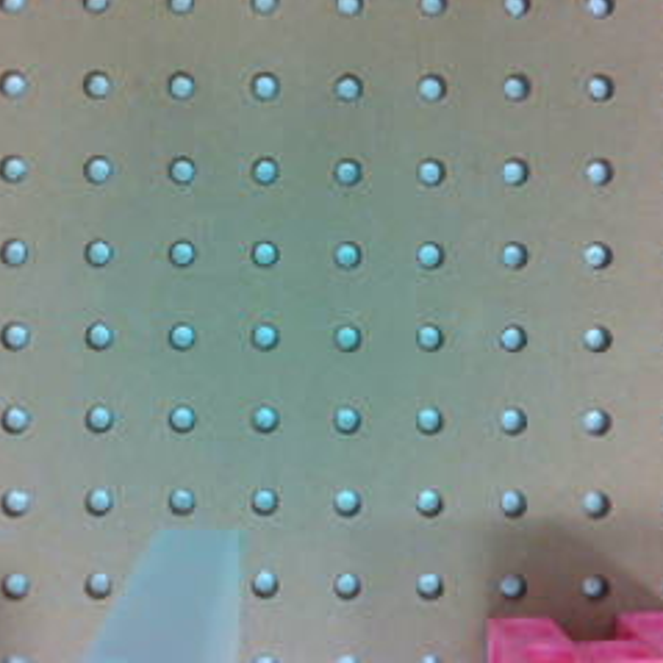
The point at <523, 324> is 0.000m above the tabletop.
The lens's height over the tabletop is 0.260m.
